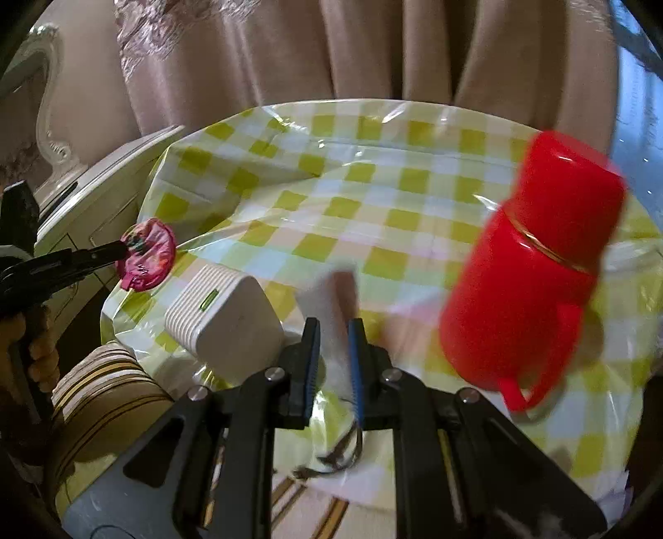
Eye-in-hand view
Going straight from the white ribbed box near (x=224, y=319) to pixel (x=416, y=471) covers 17.0 cm.
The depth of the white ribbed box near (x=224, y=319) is 17.6 cm.
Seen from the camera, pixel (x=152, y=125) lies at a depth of 64.4 cm.
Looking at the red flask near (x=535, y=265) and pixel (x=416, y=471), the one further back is the red flask near (x=535, y=265).
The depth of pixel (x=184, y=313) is 17.2 cm.
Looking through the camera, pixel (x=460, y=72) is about 35.7 cm away.
